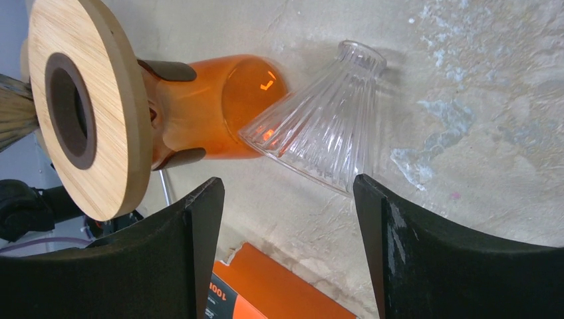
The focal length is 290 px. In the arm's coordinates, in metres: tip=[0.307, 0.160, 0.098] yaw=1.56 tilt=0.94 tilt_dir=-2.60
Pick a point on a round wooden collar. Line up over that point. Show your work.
Round wooden collar: pixel (87, 81)
Where the gripper would land: (352, 193)
Gap right in the picture ≈ -0.067 m
Gap up in the picture ≈ 0.065 m
Picture right, in the arm's axes = (cos(yaw), sin(yaw)) = (cos(1.56), sin(1.56)) = (0.011, 1.000)
Picture up, in the arm's axes = (-sin(yaw), cos(yaw)) = (-1.000, 0.011)
Move = gap right * picture right + gap up * picture up = -0.067 * (0.011, 1.000) + 0.065 * (-1.000, 0.011) = (-0.066, -0.066) m
Goal = tip + move = (0.307, 0.160) + (-0.066, -0.066) = (0.241, 0.094) m
Distance to move = sqrt((-0.066)^2 + (-0.066)^2) = 0.093 m
Lined up before moving (within 0.02 m)? 0.093 >= 0.02, so no
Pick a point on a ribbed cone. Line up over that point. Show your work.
Ribbed cone: pixel (312, 132)
Where the gripper would land: (352, 193)
Gap right in the picture ≈ -0.029 m
Gap up in the picture ≈ 0.047 m
Picture right, in the arm's axes = (cos(yaw), sin(yaw)) = (cos(1.56), sin(1.56)) = (0.011, 1.000)
Picture up, in the arm's axes = (-sin(yaw), cos(yaw)) = (-1.000, 0.011)
Move = gap right * picture right + gap up * picture up = -0.029 * (0.011, 1.000) + 0.047 * (-1.000, 0.011) = (-0.047, -0.028) m
Goal = tip + move = (0.307, 0.160) + (-0.047, -0.028) = (0.260, 0.132) m
Distance to move = sqrt((-0.047)^2 + (-0.028)^2) = 0.055 m
Lined up before moving (within 0.02 m)? 0.055 >= 0.02, so no
